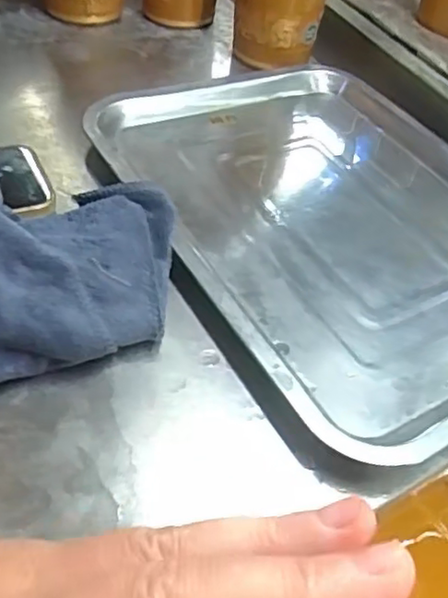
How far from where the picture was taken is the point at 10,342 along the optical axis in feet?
1.04

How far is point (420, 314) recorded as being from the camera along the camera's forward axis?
393 mm

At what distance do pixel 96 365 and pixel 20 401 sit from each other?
0.130ft

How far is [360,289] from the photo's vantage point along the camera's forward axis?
40.2 centimetres

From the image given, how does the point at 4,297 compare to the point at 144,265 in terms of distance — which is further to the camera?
the point at 144,265

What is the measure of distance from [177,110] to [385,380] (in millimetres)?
285

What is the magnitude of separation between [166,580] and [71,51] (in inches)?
21.34

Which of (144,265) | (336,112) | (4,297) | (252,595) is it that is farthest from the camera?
(336,112)

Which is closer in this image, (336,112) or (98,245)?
(98,245)

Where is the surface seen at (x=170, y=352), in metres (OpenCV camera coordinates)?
(-0.028, 0.029, 0.352)

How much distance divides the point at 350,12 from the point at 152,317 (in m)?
0.45

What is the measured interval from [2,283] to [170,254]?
101 mm

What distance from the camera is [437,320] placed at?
0.39 metres

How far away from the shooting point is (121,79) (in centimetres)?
56.5

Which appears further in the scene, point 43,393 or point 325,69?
point 325,69

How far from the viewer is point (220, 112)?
0.52 m

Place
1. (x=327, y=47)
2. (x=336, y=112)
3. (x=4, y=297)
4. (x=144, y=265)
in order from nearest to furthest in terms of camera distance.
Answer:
(x=4, y=297), (x=144, y=265), (x=336, y=112), (x=327, y=47)

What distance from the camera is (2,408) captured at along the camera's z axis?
1.049 ft

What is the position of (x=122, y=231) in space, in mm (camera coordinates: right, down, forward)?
(-57, -39, 362)

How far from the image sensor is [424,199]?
0.48 m

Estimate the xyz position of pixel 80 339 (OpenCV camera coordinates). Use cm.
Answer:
(-7.0, 1.9, 32.3)

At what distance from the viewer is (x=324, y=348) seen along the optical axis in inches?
14.28

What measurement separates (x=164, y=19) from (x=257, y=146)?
0.24m
